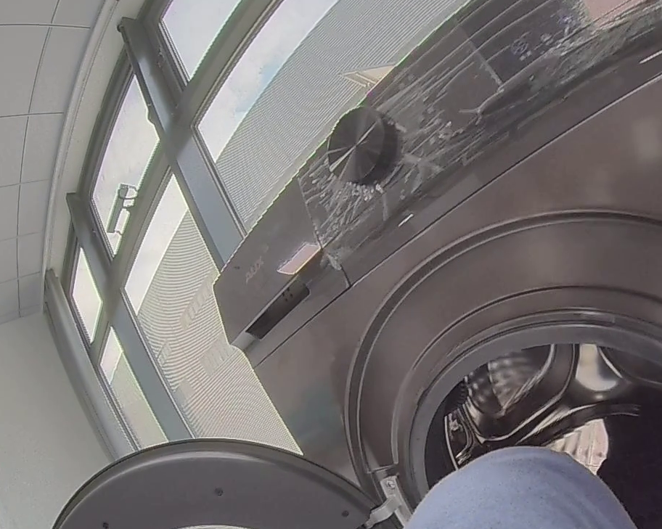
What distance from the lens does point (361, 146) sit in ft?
0.94

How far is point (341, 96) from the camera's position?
1.28 metres

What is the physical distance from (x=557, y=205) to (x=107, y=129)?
2.89m

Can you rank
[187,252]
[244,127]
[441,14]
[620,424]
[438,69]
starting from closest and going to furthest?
[438,69], [620,424], [441,14], [244,127], [187,252]

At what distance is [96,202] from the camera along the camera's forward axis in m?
2.77

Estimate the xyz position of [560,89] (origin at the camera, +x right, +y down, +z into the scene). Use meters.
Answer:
(0.129, -0.114, 0.198)

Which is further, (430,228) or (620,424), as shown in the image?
(620,424)

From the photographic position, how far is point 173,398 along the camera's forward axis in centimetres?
247.7

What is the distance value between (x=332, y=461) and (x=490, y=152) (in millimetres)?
361

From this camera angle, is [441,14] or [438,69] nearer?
[438,69]

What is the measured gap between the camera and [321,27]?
1.30m

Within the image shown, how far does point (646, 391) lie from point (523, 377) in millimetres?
190

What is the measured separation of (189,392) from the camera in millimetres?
2283

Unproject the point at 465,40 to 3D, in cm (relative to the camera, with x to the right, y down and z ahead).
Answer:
(8.2, -15.8, 23.7)

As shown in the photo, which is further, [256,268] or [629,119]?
[256,268]

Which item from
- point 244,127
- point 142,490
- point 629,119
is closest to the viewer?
point 629,119

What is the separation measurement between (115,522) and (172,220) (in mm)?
1887

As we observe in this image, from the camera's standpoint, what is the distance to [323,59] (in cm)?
131.2

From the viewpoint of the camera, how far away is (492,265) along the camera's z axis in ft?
0.82

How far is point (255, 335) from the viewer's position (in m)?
0.44

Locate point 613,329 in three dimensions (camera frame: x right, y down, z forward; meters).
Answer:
(0.178, 0.034, 0.195)

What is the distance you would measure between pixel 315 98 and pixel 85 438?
370.4 cm

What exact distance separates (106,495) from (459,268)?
39.1cm
